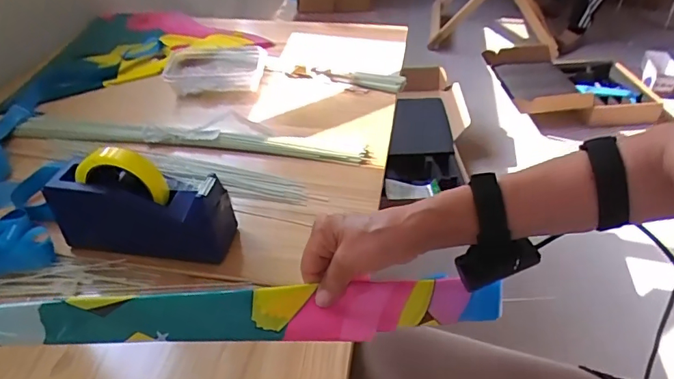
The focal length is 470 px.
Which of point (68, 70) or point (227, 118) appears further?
point (68, 70)

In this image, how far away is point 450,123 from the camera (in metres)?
1.714

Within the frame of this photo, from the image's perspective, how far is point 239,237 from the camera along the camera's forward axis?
608mm

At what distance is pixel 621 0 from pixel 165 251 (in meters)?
2.018

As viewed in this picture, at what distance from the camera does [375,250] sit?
0.400 meters

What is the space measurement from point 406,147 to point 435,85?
264 millimetres

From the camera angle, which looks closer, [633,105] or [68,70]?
[68,70]

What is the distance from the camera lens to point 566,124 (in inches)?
62.39

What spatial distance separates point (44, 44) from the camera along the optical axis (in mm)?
967

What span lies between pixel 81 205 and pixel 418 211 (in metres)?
0.394

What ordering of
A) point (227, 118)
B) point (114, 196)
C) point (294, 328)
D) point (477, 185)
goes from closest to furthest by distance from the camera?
point (477, 185) → point (294, 328) → point (114, 196) → point (227, 118)

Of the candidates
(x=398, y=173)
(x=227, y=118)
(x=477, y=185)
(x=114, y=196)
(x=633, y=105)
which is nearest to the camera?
(x=477, y=185)

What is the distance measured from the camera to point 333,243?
1.390 feet

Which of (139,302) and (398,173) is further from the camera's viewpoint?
(398,173)

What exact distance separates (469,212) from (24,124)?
76.5 cm

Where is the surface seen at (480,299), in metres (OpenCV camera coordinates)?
(0.134, 0.104, 0.445)

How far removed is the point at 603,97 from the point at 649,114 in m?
0.176

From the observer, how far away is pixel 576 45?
1970 millimetres

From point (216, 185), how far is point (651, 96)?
1.652 m

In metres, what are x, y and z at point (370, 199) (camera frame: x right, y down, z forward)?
(0.047, 0.014, 0.663)

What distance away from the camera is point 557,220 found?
1.300 feet

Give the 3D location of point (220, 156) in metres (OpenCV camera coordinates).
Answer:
(-0.182, -0.052, 0.742)

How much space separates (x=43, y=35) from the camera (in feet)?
3.154
